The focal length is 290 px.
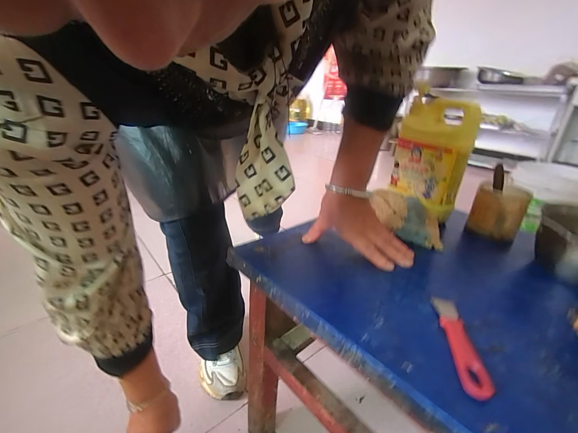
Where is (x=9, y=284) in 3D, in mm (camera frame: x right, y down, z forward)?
(-1412, 341, 1461)

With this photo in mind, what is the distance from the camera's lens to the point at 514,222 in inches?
20.44

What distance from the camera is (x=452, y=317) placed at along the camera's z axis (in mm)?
333

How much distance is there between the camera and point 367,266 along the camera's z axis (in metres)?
0.427

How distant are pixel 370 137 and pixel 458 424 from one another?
33.7cm

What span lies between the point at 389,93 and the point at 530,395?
35.8cm

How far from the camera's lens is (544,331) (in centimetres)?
32.6

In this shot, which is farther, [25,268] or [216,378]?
[25,268]

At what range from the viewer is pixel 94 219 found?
0.265m

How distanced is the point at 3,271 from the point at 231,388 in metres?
1.535

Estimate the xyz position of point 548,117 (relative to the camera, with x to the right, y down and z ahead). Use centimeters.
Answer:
(187.5, -71.3, 209.4)

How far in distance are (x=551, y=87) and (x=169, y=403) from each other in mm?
2876

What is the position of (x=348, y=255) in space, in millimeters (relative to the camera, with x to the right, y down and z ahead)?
(93, 60, 449)

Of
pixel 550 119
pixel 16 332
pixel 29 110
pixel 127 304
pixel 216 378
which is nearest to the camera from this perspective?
pixel 29 110

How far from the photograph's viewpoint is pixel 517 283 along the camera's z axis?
43.9 cm

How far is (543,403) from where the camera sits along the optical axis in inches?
9.78

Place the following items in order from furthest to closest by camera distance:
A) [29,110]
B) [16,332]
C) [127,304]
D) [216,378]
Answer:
[16,332] > [216,378] > [127,304] > [29,110]

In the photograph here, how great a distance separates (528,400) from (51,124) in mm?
423

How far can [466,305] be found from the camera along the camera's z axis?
0.359m

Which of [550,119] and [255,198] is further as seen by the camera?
[550,119]

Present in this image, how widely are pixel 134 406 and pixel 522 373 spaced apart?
486mm

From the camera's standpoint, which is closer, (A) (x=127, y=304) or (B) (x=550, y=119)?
(A) (x=127, y=304)

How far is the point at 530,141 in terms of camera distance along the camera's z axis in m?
2.194
